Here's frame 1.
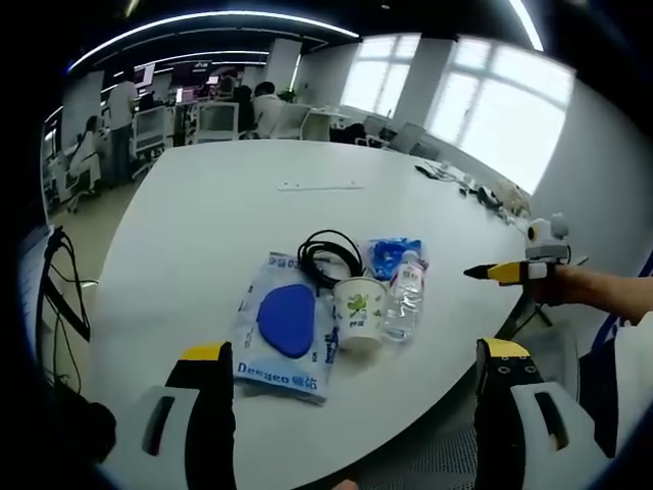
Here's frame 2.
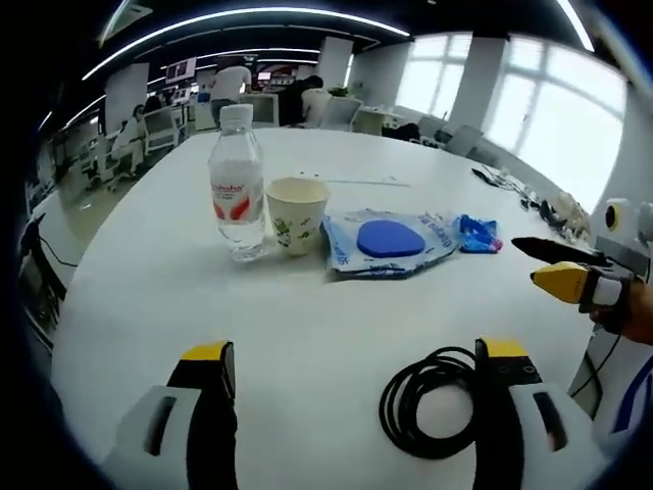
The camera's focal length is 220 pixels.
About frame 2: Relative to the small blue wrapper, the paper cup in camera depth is closer.
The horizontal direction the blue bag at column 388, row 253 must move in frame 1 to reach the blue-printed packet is left.
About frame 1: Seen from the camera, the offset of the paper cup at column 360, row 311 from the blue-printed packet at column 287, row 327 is 0.091 meters right, 0.024 meters up and 0.004 meters back.
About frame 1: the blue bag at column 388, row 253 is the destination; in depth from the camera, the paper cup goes farther
